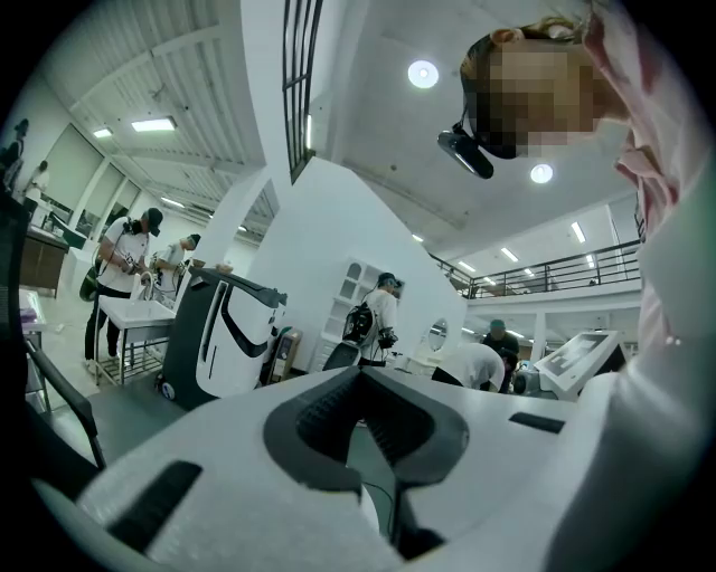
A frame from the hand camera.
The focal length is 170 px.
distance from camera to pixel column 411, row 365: 2.51 metres.
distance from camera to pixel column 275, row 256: 2.33 metres.
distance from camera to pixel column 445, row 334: 3.02 metres.
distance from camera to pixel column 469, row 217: 5.27 metres.
